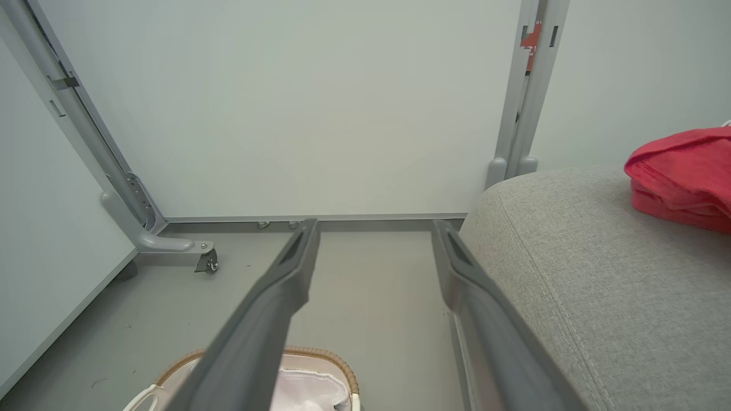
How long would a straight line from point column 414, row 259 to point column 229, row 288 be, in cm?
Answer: About 52.0cm
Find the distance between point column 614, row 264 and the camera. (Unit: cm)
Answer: About 24.1cm
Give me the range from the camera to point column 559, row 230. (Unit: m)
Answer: About 0.293m
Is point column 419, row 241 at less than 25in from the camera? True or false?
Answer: False
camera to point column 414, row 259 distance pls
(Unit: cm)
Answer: About 78.6cm
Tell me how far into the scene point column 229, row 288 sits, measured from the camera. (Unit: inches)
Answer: About 30.1in
